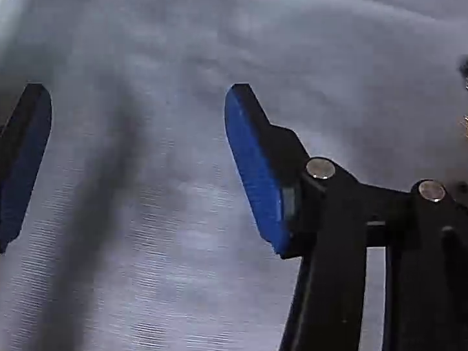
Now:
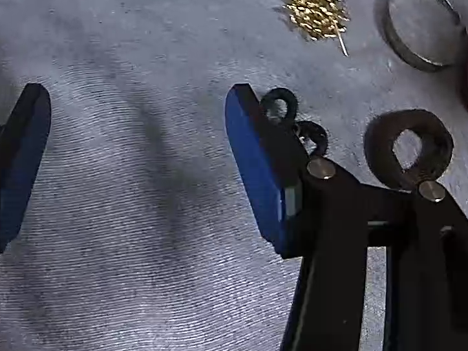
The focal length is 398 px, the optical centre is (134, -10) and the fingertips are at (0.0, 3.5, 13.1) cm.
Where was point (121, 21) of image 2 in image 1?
[358, 109]
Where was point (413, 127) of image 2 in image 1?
out of view
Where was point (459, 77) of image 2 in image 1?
out of view
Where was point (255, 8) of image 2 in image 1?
[443, 121]
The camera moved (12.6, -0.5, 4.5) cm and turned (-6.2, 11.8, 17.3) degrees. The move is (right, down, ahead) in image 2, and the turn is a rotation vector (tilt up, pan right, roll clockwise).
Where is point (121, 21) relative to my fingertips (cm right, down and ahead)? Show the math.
In image 1: (358, 109)
Lens distortion: too large to triangulate
Estimated depth ≈ 21.6 cm
Right of the camera = (x - centre x) * depth / focal length = (121 - 134) * 21.6 / 398 = -0.7 cm
Down from the camera = (y - centre y) * depth / focal length = (21 - (-10)) * 21.6 / 398 = 1.7 cm
Offset = (right, down, depth) - fingertips = (-0.7, 1.7, 21.6) - (0.0, 3.5, 13.1) = (-0.7, -1.8, 8.5) cm
Between the fingers? no
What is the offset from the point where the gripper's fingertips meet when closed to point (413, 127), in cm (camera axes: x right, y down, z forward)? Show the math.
In image 1: out of view, so can't triangulate
Estimated depth ≈ 15.7 cm
Right of the camera ≈ 14.3 cm
Down from the camera ≈ 7.0 cm
Offset = (right, down, depth) - fingertips = (14.3, 7.0, 15.7) - (0.0, 3.5, 13.1) = (14.3, 3.5, 2.6) cm
Between the fingers? no
